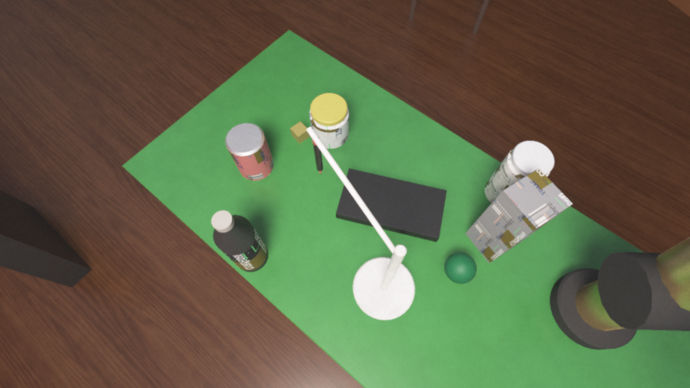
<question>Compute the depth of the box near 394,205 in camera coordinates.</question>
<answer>741 millimetres</answer>
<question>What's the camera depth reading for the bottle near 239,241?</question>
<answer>581 millimetres</answer>
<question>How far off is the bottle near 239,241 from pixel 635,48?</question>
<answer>2545 millimetres</answer>
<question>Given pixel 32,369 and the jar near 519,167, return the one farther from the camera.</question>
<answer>pixel 32,369</answer>
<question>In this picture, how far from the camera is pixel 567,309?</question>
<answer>645 millimetres</answer>
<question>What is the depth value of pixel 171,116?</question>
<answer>1946 millimetres</answer>
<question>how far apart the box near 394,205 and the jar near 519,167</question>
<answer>234 millimetres</answer>
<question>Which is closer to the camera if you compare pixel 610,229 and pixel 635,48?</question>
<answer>pixel 610,229</answer>
